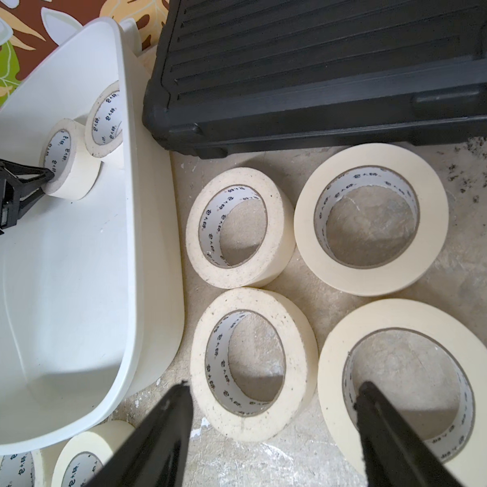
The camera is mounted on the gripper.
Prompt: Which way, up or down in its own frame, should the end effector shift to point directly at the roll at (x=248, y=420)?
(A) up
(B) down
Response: (B)

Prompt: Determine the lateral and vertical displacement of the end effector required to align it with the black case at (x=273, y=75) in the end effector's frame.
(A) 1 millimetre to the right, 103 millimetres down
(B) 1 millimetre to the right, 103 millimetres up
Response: (B)

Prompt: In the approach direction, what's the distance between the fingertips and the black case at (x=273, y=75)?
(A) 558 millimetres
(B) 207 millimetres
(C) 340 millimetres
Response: (B)

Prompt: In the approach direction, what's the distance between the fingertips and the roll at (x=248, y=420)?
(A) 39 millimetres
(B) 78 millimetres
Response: (B)

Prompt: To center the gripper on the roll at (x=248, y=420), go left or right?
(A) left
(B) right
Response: (A)

